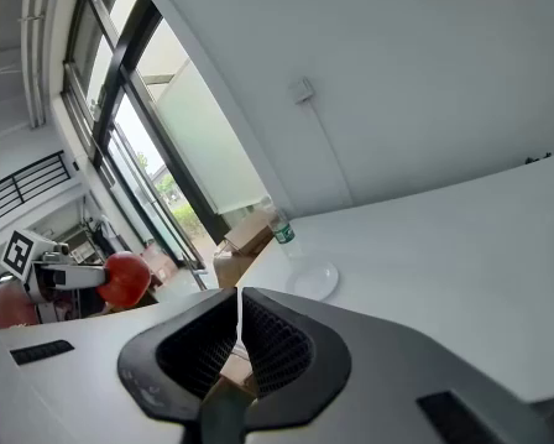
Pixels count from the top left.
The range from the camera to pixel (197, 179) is 155 cm.
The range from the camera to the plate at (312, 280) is 51 cm.
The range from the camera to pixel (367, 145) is 65 cm.
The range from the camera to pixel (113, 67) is 99 cm.
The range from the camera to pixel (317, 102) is 63 cm.
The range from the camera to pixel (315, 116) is 66 cm.
